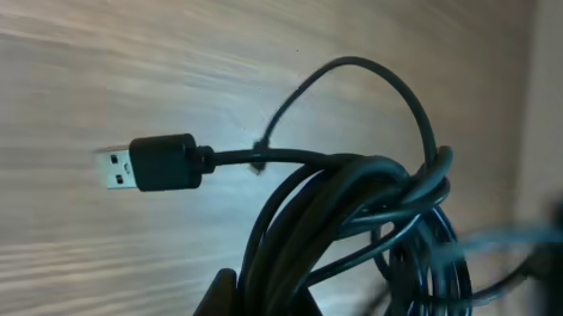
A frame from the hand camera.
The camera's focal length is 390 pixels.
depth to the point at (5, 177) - 216 mm
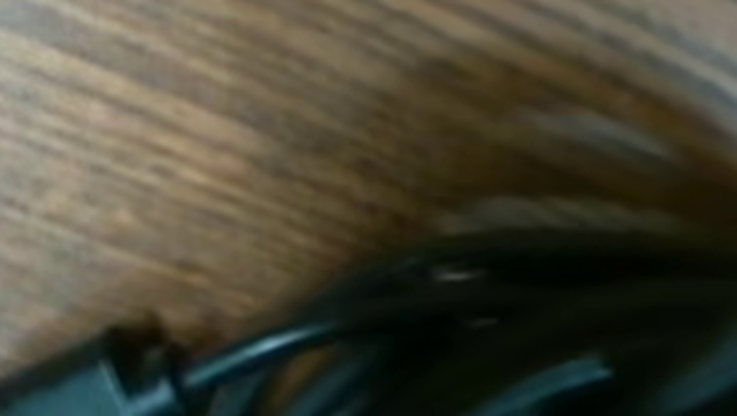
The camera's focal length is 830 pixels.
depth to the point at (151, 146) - 79 mm
